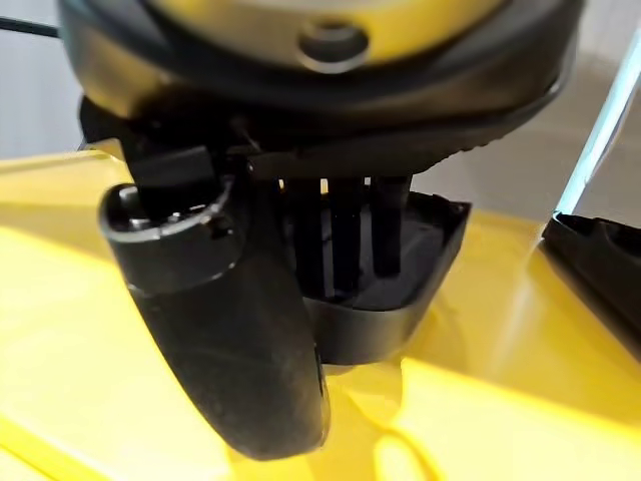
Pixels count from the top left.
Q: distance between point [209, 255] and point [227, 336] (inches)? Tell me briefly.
It comes to 0.7 in.
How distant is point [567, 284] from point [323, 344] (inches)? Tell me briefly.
I'd say 10.7 in.
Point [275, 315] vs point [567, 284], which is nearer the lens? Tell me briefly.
Point [275, 315] is nearer the lens.
